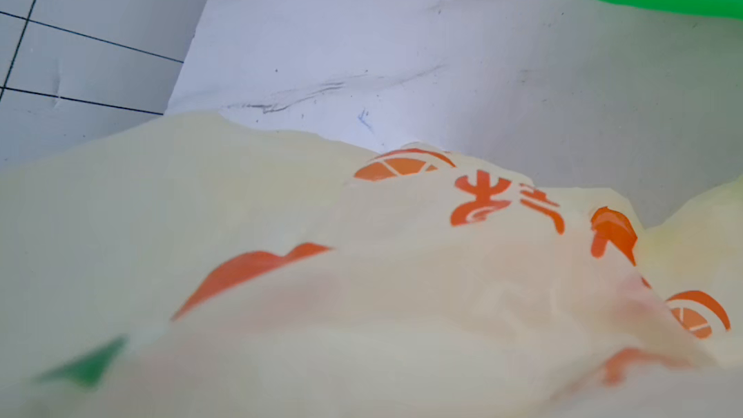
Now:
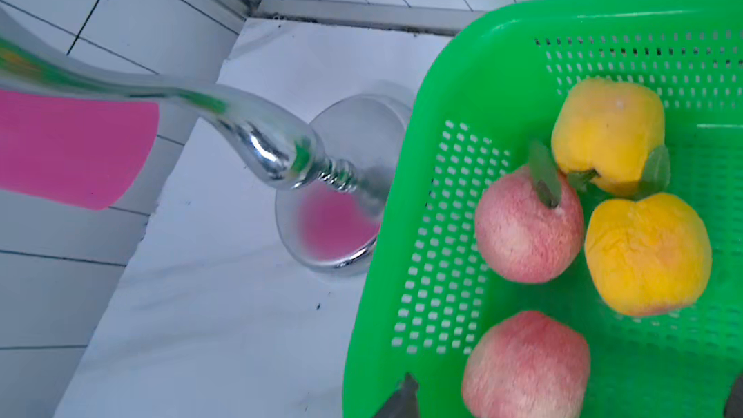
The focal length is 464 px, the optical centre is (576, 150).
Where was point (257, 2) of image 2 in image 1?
out of view
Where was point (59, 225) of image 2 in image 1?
out of view
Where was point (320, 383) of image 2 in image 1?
out of view
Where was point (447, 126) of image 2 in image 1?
out of view
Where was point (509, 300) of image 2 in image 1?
out of view
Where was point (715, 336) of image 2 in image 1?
out of view
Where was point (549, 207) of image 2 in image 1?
out of view
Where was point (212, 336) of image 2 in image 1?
out of view
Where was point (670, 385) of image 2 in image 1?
out of view
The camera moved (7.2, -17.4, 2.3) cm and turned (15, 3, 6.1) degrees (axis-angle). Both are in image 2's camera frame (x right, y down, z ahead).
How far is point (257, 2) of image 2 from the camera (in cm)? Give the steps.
Same point in image 1: out of view, so can't triangulate
Estimated depth ≈ 54.7 cm
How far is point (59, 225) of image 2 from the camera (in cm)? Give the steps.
Same point in image 1: out of view, so can't triangulate
Estimated depth ≈ 45.8 cm
